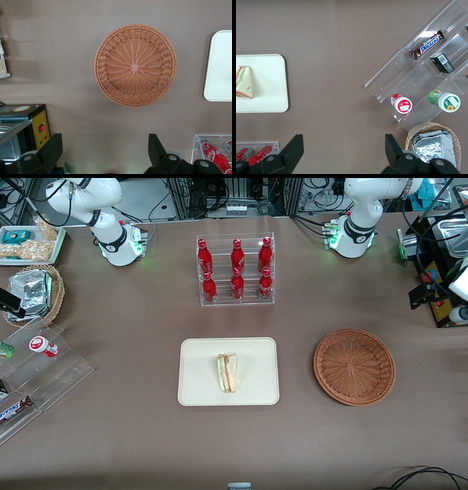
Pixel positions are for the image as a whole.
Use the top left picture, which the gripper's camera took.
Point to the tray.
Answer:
(222, 68)

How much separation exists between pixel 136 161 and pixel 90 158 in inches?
8.60

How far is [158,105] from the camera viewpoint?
0.604 m

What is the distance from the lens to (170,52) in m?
0.506

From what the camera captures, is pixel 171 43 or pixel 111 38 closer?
pixel 111 38

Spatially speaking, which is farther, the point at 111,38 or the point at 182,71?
the point at 182,71

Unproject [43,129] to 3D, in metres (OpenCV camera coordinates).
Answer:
(-0.301, 0.176, 0.604)

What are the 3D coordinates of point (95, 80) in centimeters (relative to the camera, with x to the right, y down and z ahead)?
(-8.2, -2.7, 59.7)

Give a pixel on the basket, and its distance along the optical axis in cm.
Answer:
(135,65), 56.0 cm

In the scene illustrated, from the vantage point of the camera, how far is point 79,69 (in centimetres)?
59.2

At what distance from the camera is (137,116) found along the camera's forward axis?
0.621 m

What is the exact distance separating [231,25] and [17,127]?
0.804m

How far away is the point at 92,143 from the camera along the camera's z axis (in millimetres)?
666

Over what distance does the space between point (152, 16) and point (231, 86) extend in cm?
40.3

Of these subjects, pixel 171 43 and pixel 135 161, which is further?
pixel 135 161

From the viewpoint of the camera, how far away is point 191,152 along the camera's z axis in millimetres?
641

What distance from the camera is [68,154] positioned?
27.10 inches

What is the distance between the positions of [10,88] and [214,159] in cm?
84.7

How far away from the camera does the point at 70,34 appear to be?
564 millimetres
